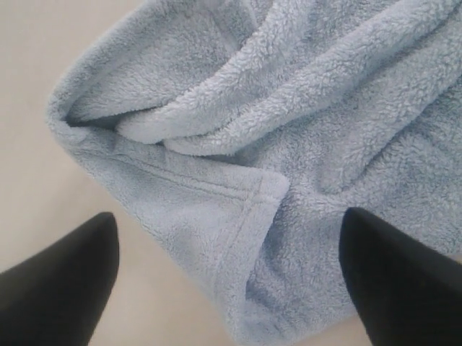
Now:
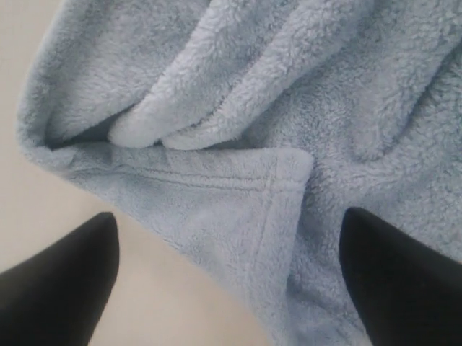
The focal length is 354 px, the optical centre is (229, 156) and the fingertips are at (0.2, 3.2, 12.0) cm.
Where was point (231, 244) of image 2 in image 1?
[208, 237]
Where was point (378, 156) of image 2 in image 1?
[338, 191]
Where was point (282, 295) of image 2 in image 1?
[244, 283]
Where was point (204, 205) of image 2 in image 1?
[188, 203]
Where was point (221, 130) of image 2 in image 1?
[223, 144]
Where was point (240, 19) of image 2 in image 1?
[262, 66]
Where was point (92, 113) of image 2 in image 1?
[117, 105]
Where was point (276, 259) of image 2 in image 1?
[247, 253]
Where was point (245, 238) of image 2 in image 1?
[222, 234]
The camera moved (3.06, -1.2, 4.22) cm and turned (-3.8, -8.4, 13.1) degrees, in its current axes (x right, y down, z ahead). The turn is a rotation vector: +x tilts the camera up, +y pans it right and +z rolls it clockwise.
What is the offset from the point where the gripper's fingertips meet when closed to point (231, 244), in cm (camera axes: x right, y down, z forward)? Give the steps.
In image 1: (208, 237)
Lens distortion: small
Without the rotation = (208, 237) rotated by (3.8, 8.4, -13.1) degrees = (276, 210)
Shift in x = 276 - 231 = 45 px
Pixels from centre = 276 - 229 = 47 px
Depth = (focal length * move right - pixels from centre * move ahead) / shift = (354 * 3.06 - 47 * 4.22) / 45 = (1083.24 - 198.34) / 45 = 884.9 / 45 = 19.7 cm
Right of the camera = (x - centre x) * depth / focal length = (231 - 229) * 19.7 / 354 = 0.1 cm
Down from the camera = (y - centre y) * depth / focal length = (244 - 156) * 19.7 / 354 = 4.9 cm
From the fingertips = (right, down, depth) - fingertips = (0.1, 4.9, 19.7) - (0.2, 3.2, 12.0) = (-0.1, 1.7, 7.7) cm
If I closed now, would that point be between the fingertips? no
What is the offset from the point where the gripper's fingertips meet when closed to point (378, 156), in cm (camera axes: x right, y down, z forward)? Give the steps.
In image 1: (338, 191)
Lens distortion: small
Without the rotation = (338, 191) rotated by (3.8, 8.4, -13.1) degrees = (400, 136)
Shift in x = 400 - 378 = 22 px
Pixels from centre = 400 - 229 = 171 px
Depth = (focal length * move right - pixels from centre * move ahead) / shift = (354 * 3.06 - 171 * 4.22) / 22 = (1083.24 - 721.62) / 22 = 361.62 / 22 = 16.4 cm
Right of the camera = (x - centre x) * depth / focal length = (378 - 229) * 16.4 / 354 = 6.9 cm
Down from the camera = (y - centre y) * depth / focal length = (156 - 156) * 16.4 / 354 = 0.0 cm
From the fingertips = (right, down, depth) - fingertips = (6.9, 0.0, 16.4) - (0.2, 3.2, 12.0) = (6.7, -3.2, 4.4) cm
If I closed now, would that point be between the fingertips? no
